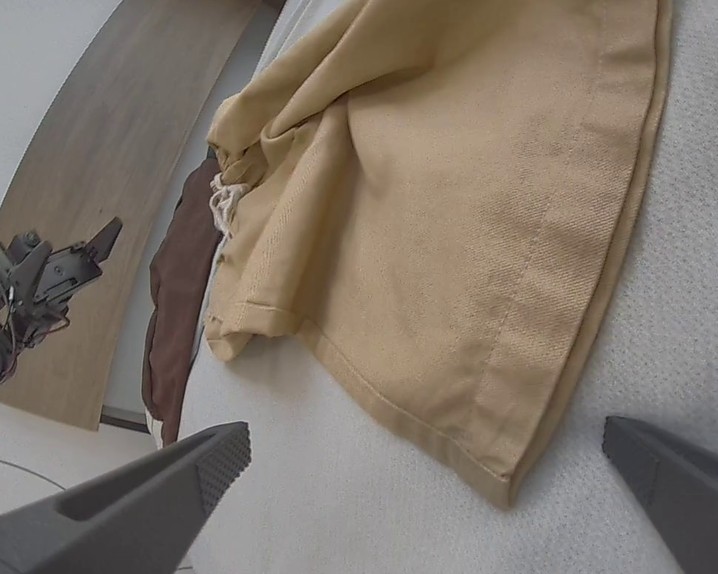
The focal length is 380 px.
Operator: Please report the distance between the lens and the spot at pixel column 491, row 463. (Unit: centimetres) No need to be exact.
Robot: 9 centimeters
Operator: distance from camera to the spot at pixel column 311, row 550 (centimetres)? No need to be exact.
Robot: 15 centimeters
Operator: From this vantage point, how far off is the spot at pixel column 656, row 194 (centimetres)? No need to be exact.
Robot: 7 centimeters
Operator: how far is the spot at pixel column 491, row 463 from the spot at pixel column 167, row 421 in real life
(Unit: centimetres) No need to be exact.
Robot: 54 centimeters
